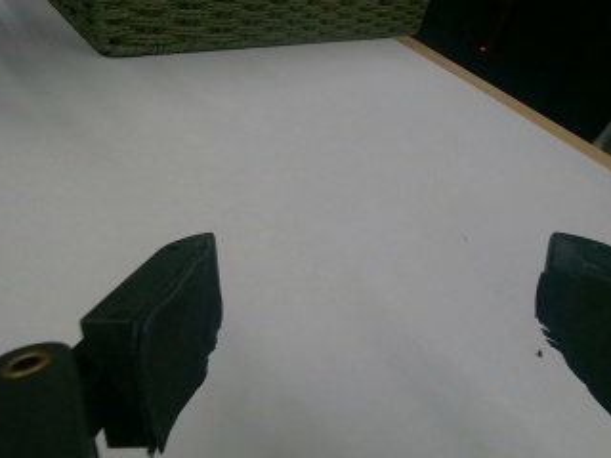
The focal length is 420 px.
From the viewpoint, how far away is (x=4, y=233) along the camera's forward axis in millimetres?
179

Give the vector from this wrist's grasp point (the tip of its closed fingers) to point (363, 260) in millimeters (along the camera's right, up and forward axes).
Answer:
(11, -7, 99)

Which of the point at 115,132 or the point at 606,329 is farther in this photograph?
the point at 115,132

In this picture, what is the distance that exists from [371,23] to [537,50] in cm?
128.0

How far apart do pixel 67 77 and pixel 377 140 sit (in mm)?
204

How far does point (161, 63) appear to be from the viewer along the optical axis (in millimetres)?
311

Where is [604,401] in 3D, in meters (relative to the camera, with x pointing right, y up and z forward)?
(0.056, -0.032, 0.072)

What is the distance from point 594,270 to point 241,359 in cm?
12.3

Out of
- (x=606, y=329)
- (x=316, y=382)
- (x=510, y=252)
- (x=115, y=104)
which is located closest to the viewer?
(x=606, y=329)

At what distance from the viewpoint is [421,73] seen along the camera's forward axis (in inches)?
16.53

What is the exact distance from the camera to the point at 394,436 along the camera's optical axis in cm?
14.9

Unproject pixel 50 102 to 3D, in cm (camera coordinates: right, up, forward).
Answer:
(-14.5, 7.3, 24.9)

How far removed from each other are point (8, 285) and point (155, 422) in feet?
0.424

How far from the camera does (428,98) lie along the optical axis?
378 mm

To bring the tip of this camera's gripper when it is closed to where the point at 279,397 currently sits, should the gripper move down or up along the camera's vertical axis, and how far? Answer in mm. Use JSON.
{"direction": "down", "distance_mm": 53}

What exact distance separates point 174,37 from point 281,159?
146 millimetres

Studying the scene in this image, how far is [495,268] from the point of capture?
226mm

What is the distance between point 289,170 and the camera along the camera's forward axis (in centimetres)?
25.0

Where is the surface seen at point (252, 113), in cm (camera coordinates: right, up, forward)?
(-3.5, 7.9, 28.9)

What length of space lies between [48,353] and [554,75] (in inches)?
66.54

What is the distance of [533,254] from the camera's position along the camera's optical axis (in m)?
0.244

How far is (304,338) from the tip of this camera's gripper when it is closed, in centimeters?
7.3

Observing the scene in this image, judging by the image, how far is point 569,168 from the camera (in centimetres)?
34.3

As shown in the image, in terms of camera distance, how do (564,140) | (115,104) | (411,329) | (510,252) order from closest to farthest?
(411,329)
(510,252)
(115,104)
(564,140)

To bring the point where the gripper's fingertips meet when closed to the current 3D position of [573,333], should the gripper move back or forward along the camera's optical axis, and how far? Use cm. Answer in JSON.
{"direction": "back", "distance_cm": 3.2}

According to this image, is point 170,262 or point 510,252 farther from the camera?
point 510,252

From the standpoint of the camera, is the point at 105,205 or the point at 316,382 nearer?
the point at 316,382
